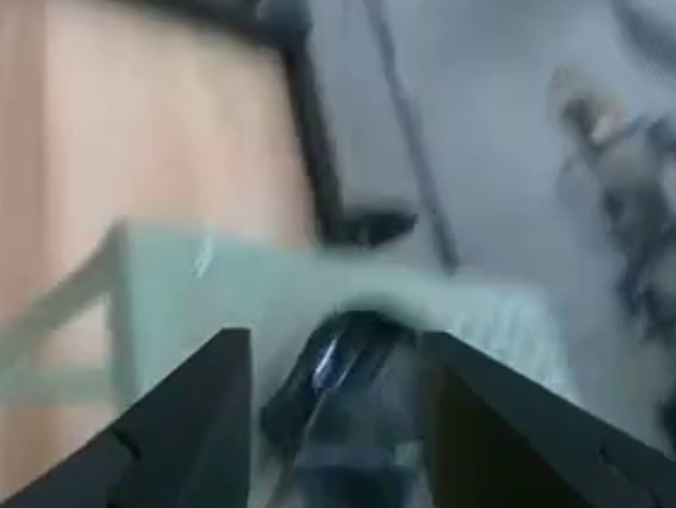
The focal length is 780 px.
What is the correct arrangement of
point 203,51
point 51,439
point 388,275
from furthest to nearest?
point 203,51
point 51,439
point 388,275

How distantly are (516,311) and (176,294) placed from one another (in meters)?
0.189

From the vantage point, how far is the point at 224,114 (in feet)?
1.685

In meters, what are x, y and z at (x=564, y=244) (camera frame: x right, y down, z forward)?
(0.776, -0.036, 2.808)

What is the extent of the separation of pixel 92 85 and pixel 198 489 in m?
0.417

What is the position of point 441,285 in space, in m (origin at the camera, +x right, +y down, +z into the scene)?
(0.042, 0.013, 0.337)

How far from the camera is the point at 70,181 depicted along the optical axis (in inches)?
16.02

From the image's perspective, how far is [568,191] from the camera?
3.005 metres

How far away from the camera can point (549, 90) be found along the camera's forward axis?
3240mm

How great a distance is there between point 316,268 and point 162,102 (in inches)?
9.52

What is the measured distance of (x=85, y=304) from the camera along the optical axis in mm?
254

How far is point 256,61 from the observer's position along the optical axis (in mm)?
559

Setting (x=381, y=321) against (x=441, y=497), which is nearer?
(x=441, y=497)

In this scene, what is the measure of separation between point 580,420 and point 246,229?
1.364 feet

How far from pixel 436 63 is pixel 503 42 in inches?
22.96

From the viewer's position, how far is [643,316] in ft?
9.951

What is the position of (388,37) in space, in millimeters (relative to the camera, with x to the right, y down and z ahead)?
(156, -701, 2536)

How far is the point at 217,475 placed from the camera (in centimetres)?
7.6

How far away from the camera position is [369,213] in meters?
0.543

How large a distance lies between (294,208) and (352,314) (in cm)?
27.8

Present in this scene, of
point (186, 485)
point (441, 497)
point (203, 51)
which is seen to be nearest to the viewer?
point (186, 485)

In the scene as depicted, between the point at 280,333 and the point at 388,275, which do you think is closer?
the point at 280,333

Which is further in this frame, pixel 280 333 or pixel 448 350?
pixel 280 333
